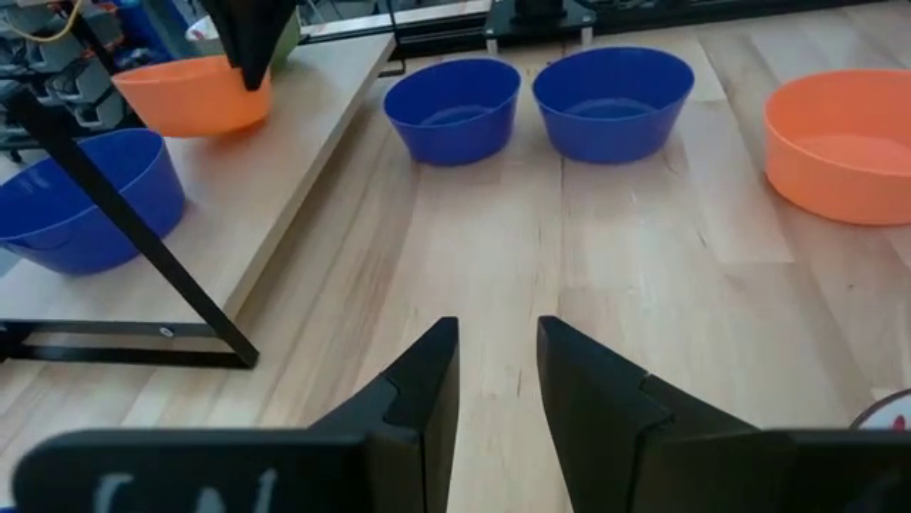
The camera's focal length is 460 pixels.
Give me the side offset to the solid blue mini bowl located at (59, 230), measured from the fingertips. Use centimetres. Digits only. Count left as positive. +24.8
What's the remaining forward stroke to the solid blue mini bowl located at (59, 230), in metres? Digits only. 0.164
